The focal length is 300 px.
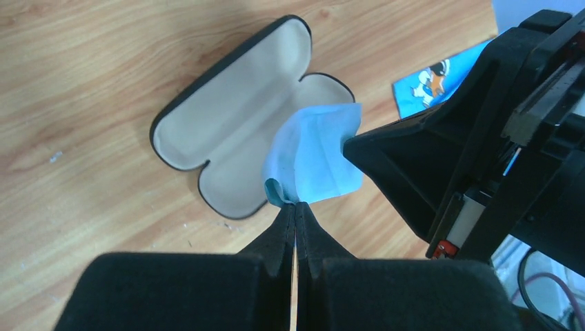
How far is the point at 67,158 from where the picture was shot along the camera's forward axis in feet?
0.705

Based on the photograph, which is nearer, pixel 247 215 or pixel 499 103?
pixel 499 103

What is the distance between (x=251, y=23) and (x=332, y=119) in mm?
133

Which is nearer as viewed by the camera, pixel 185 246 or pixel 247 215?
pixel 185 246

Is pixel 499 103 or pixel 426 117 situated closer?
pixel 499 103

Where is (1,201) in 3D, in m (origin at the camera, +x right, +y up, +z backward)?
(-0.203, -0.023, -0.201)

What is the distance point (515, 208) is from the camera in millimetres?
94

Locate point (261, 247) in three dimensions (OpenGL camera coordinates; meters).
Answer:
(-0.011, -0.023, -0.087)

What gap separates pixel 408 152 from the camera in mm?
153

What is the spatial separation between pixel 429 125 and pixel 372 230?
0.242 metres

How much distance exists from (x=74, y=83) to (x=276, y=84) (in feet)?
0.513

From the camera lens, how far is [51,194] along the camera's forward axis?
213 millimetres

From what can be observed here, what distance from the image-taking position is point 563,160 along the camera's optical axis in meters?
0.077

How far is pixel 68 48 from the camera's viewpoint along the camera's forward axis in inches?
8.19

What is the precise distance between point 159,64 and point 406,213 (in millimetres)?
213

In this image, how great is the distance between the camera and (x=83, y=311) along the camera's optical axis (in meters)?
0.030

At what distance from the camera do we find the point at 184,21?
0.239 metres

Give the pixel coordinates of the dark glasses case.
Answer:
[234, 141]

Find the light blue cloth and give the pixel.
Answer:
(314, 162)
